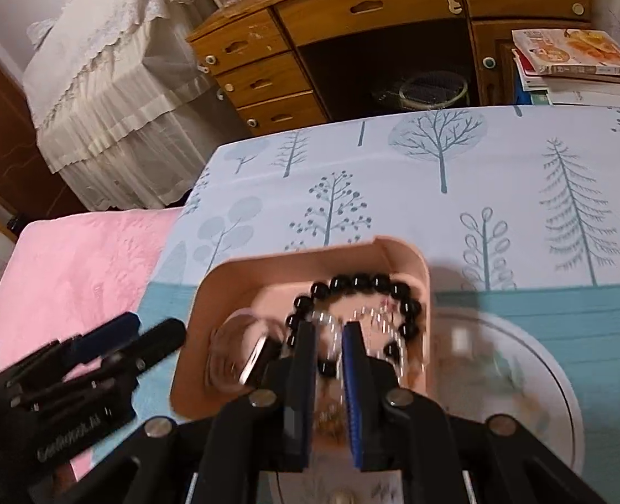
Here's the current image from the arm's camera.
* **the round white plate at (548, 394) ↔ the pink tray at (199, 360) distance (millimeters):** 245
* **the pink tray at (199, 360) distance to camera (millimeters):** 245
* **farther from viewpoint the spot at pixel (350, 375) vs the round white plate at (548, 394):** round white plate at (548, 394)
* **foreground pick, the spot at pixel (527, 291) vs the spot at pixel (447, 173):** spot at pixel (527, 291)
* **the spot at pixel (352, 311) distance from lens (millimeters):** 240
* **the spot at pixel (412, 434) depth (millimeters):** 66
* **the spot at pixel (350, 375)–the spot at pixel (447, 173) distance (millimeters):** 231
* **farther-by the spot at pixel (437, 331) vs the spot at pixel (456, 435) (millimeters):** 137
